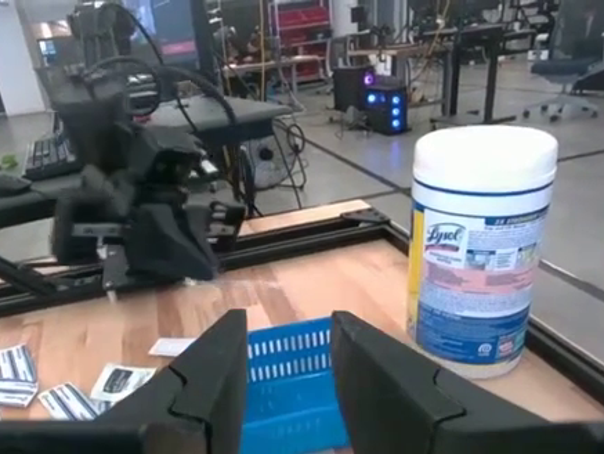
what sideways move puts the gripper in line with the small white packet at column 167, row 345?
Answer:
0.102 meters left.
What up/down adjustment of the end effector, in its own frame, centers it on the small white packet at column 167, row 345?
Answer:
0.230 meters down.
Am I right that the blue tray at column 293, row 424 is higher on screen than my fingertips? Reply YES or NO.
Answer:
NO.
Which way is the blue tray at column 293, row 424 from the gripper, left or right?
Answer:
Right.
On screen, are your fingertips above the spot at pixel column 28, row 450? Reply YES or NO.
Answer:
YES.
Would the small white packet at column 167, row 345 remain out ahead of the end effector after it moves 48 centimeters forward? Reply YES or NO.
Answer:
NO.
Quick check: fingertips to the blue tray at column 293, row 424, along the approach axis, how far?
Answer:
0.177 meters.
